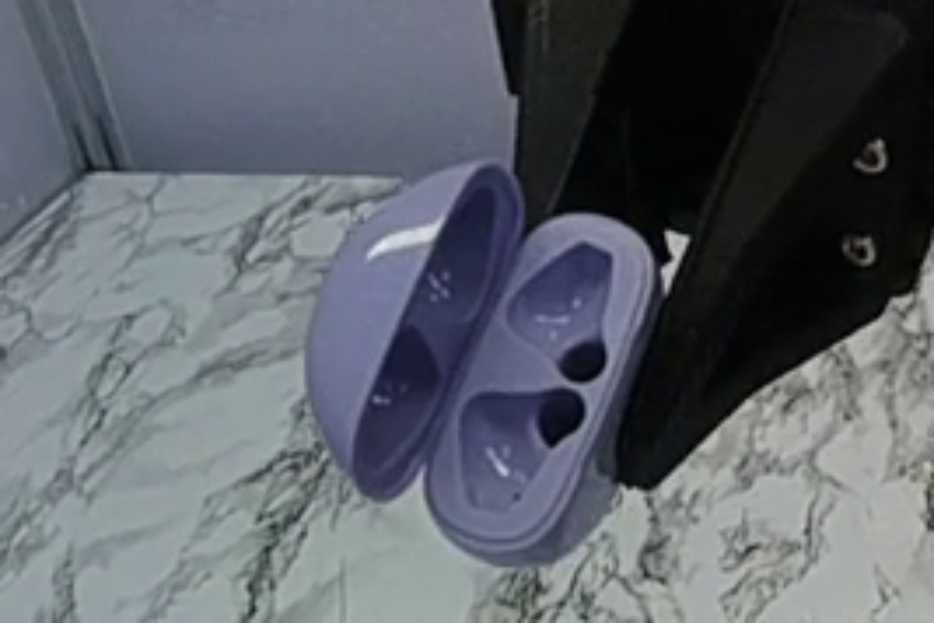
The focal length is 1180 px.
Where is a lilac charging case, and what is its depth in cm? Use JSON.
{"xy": [473, 358], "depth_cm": 16.0}
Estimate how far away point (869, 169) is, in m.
0.17
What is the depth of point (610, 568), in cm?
47.9
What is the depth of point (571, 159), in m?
0.17
